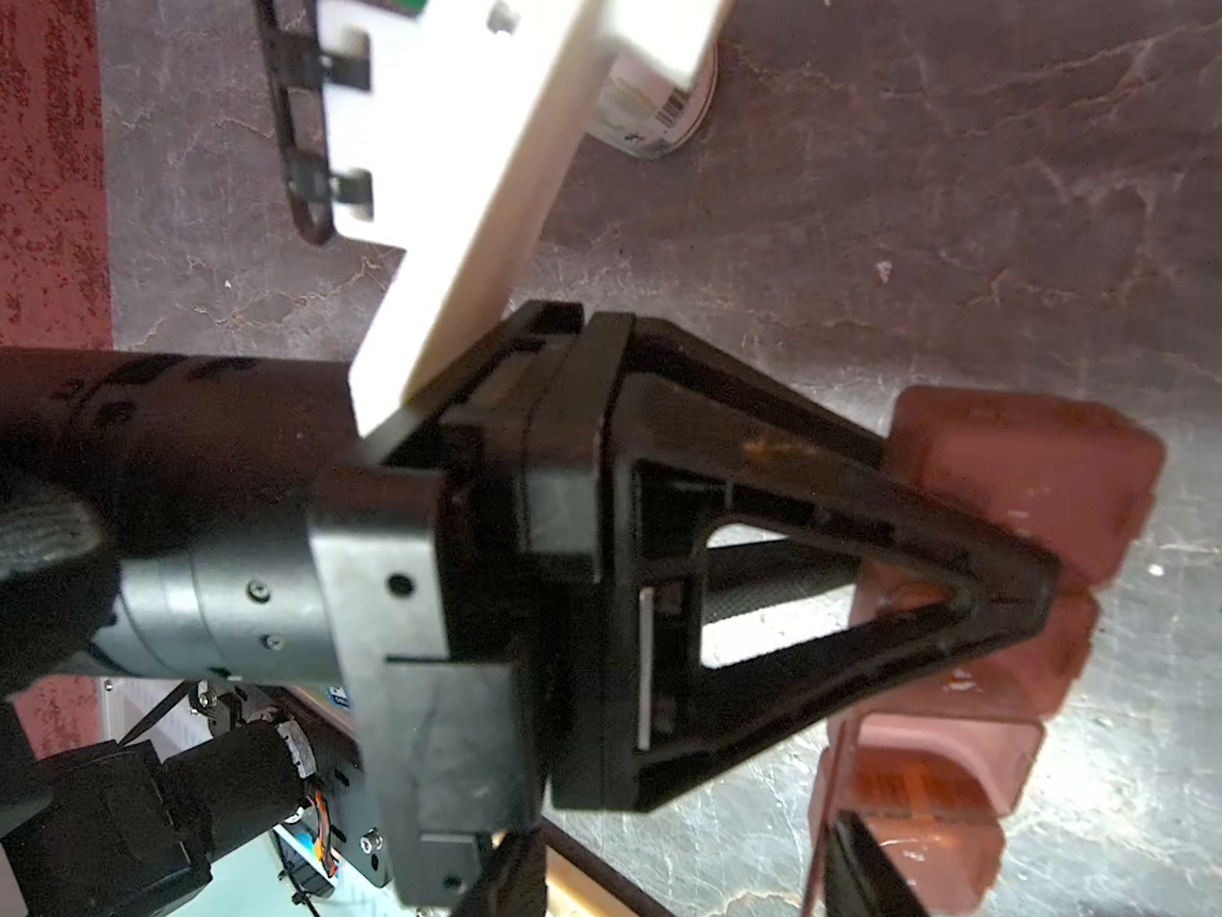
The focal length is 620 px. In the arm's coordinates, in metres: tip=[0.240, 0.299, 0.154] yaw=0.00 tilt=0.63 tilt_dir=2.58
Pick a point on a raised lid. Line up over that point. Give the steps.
Raised lid: pixel (839, 788)
Where the gripper would land: (884, 603)
Gap right in the image ~ 0.014 m (as if seen from straight overhead; perspective puts the point's pixel left of the landing spot)
Gap up in the image ~ -0.007 m
Image right, in the arm's axes = (cos(yaw), sin(yaw)) = (cos(0.00), sin(0.00)) = (1.000, 0.000)
Image up, in the arm's axes = (-sin(yaw), cos(yaw)) = (0.000, 1.000)
Move = gap right * image right + gap up * image up = 0.014 * (1.000, 0.000) + (-0.007) * (0.000, 1.000) = (0.014, -0.007) m
New position = tip + move = (0.240, 0.299) + (0.014, -0.007) = (0.254, 0.292) m
Length of the move = sqrt(0.014**2 + (-0.007)**2) = 0.016 m
Lined up to begin with (within 0.02 m)? 0.016 < 0.02, so yes
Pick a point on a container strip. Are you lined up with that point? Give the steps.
Container strip: pixel (1028, 472)
Where the gripper would land: (884, 603)
Gap right in the image ~ 0.042 m
Gap up in the image ~ 0.053 m
Image right, in the arm's axes = (cos(yaw), sin(yaw)) = (cos(0.00), sin(0.00)) = (1.000, 0.000)
Image up, in the arm's axes = (-sin(yaw), cos(yaw)) = (0.000, 1.000)
Move = gap right * image right + gap up * image up = 0.042 * (1.000, 0.000) + 0.053 * (0.000, 1.000) = (0.042, 0.053) m
New position = tip + move = (0.240, 0.299) + (0.042, 0.053) = (0.282, 0.352) m
Length of the move = sqrt(0.042**2 + 0.053**2) = 0.068 m
Lined up (within 0.02 m)? 0.068 >= 0.02, so no
